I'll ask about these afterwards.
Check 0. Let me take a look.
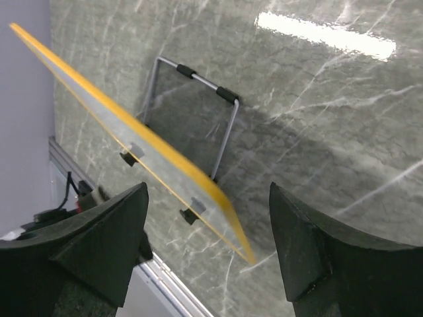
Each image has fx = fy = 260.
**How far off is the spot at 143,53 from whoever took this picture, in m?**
I'd estimate 0.374 m.

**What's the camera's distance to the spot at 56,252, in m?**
Looks like 0.066 m.

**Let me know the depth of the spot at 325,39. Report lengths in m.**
Its depth is about 0.216 m.

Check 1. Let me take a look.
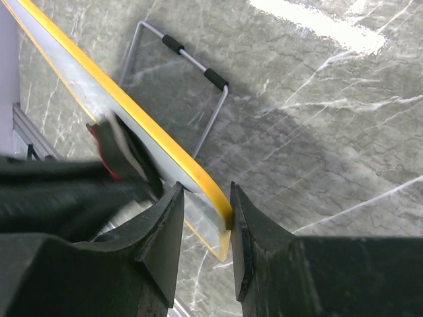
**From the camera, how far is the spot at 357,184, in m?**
The spot at 357,184 sits about 0.205 m away.

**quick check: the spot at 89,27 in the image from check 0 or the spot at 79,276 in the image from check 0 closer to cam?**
The spot at 79,276 in the image from check 0, it seems.

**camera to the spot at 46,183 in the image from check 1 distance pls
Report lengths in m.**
I'd say 0.159 m.

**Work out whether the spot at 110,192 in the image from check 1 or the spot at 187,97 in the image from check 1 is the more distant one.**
Looks like the spot at 187,97 in the image from check 1.

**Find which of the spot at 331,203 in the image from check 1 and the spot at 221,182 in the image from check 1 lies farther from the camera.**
The spot at 221,182 in the image from check 1 is deeper.

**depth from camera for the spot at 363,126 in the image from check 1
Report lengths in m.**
0.194 m, roughly.

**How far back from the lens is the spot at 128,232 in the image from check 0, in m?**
Maybe 0.117 m.

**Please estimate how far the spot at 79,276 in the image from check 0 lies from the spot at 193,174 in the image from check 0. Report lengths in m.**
Just about 0.062 m.

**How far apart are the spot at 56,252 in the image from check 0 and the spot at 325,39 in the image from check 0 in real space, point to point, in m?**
About 0.236 m.

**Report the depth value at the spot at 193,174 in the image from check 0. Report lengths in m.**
Looks like 0.123 m.

